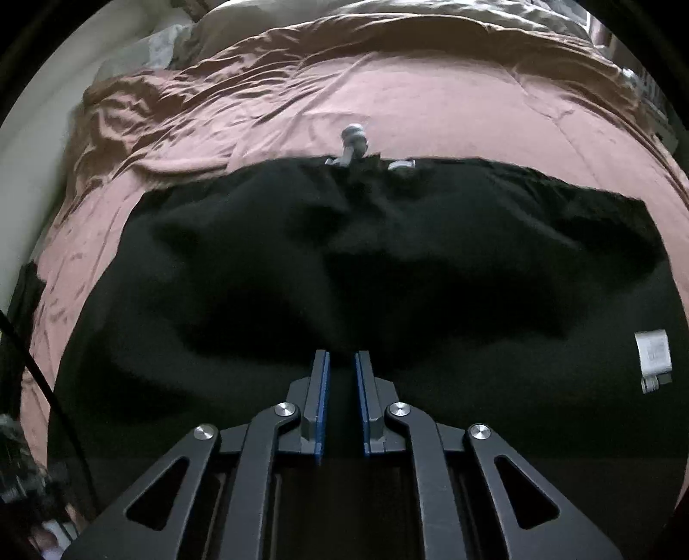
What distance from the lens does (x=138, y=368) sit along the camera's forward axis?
0.12m

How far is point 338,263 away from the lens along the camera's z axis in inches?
5.64

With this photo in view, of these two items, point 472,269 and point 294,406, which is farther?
point 472,269

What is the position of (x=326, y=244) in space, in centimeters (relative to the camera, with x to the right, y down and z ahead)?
(-0.7, -2.5, 14.8)

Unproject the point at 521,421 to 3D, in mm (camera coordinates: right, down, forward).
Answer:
(92, 65, 100)

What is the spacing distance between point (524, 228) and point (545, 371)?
84mm

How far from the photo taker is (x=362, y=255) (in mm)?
141

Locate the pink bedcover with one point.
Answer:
[302,103]

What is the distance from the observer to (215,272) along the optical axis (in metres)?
0.14

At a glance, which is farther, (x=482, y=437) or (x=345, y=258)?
(x=345, y=258)

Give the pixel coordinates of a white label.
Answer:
(653,351)

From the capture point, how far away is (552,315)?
0.388 ft

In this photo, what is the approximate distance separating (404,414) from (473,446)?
0.085ft

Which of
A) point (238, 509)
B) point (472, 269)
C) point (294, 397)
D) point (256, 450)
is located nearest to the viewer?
point (238, 509)

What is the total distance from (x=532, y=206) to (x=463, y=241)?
0.07 meters

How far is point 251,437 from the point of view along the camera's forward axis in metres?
0.07

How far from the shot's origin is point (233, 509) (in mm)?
41

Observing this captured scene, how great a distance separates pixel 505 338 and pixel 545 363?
0.095 ft

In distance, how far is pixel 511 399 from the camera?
0.11 m
